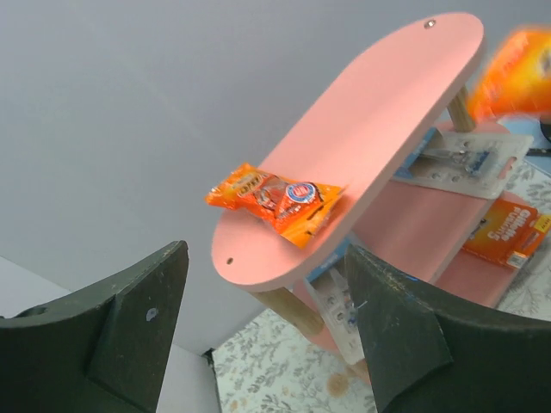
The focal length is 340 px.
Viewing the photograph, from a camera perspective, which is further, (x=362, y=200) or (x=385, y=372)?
(x=362, y=200)

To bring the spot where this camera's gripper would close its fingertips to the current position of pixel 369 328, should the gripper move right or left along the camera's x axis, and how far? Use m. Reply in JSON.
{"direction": "right", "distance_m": 0.036}

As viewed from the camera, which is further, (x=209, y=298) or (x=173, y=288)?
(x=209, y=298)

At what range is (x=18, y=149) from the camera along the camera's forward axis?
506 millimetres

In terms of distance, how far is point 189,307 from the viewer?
0.74 m

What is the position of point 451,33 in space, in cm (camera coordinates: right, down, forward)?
(19.6, -18.9, 35.8)

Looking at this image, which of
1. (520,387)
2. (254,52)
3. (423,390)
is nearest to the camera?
(520,387)

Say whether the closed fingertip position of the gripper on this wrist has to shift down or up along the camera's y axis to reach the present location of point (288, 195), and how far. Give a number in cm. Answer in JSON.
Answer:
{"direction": "up", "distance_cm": 3.0}

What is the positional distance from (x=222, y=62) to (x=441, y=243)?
416mm

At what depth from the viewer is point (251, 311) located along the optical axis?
31.24 inches

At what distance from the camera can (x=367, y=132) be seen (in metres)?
0.34

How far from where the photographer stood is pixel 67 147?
52.5cm

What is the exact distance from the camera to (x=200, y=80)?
54.0 centimetres

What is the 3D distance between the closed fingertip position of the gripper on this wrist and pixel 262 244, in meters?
0.19

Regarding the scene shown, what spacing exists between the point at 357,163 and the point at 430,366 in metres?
0.27

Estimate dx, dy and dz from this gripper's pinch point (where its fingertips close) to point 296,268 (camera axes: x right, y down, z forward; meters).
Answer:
(0.025, 0.033, 0.141)

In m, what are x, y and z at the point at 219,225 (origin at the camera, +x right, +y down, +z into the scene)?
(-0.059, 0.019, 0.405)

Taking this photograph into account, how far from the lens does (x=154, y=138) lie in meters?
0.56

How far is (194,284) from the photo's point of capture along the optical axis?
0.71m

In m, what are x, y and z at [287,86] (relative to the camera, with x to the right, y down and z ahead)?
(0.032, -0.212, 0.581)

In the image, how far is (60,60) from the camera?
0.47 meters

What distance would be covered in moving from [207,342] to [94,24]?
2.207 ft

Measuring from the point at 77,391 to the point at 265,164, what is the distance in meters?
0.37

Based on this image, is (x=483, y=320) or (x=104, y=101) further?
(x=104, y=101)

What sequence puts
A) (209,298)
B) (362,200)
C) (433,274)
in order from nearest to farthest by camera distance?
(362,200) < (433,274) < (209,298)

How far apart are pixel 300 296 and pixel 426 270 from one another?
17.2cm

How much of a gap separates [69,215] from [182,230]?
0.19 m
